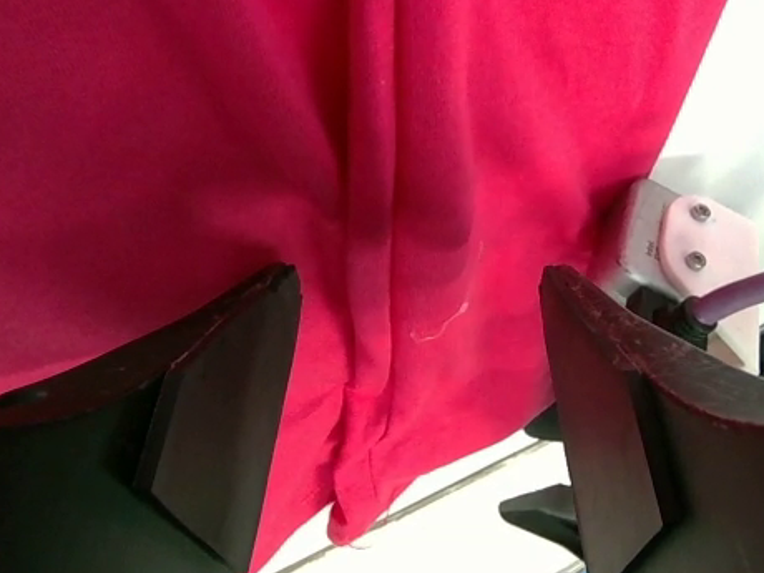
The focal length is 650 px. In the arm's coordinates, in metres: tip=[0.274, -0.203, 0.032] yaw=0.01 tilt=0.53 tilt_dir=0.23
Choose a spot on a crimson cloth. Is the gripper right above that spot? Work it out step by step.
Crimson cloth: at (371, 42)
Where the gripper would land: (405, 253)
Error right in the picture ≈ -0.001 m
Error up in the picture ≈ 0.056 m
Picture right, in the arm's axes = (cos(yaw), sin(yaw)) = (cos(0.01), sin(0.01)) = (1.000, 0.010)
Picture up, in the arm's axes = (-sin(yaw), cos(yaw)) = (-0.010, 1.000)
Move = error right × picture right + error up × picture up = -0.001 × (1.000, 0.010) + 0.056 × (-0.010, 1.000) = (-0.002, 0.056) m
Target = tip + move = (0.274, -0.203) + (-0.002, 0.056) = (0.272, -0.147) m
Length of the move = √((-0.002)² + 0.056²) = 0.056 m
Lined up (within 0.02 m)? 0.056 ≥ 0.02, so no
